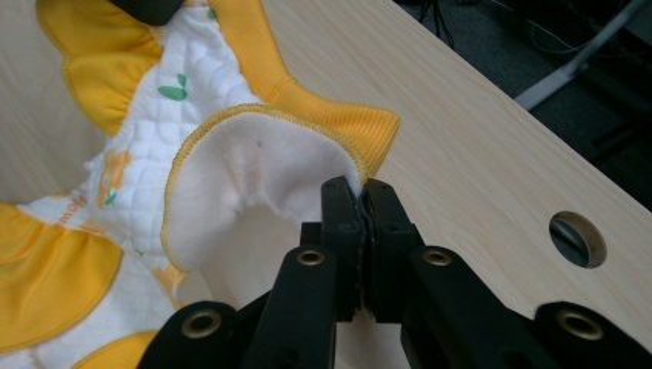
- the surface at (626, 63) vs the surface at (483, 302) depth delta: 146 centimeters.
- the surface at (200, 137) depth (from camera): 11 centimeters.
- camera depth of the surface at (442, 240): 26 centimeters.
- camera-to-surface at (514, 43) distance: 147 centimeters.
- Distance (the surface at (514, 43), the surface at (28, 51)): 169 centimeters.
